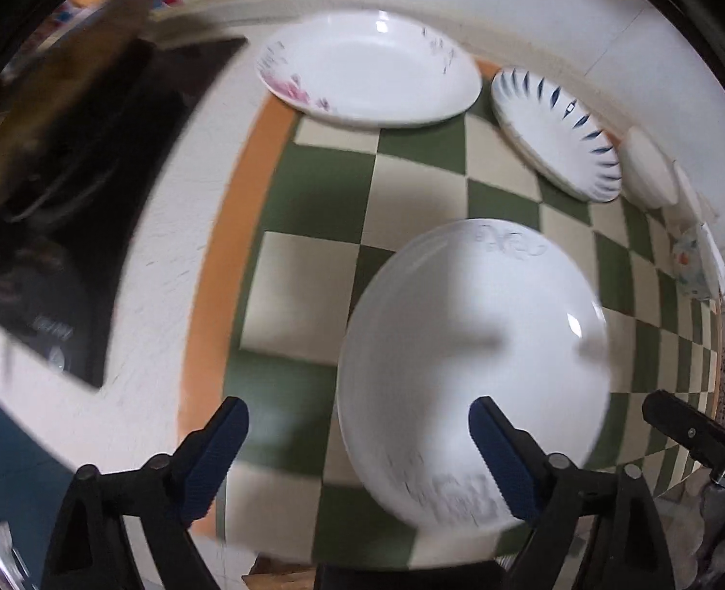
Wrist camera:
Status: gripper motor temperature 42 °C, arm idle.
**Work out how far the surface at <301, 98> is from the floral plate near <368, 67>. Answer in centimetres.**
About 7cm apart.

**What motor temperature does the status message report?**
The gripper motor temperature is reported as 42 °C.

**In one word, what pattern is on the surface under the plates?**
Checked

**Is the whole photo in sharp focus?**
No, parts of it look soft and blurry.

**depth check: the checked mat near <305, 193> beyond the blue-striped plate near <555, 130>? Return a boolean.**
false

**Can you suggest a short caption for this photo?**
Gripper above plates and bowls

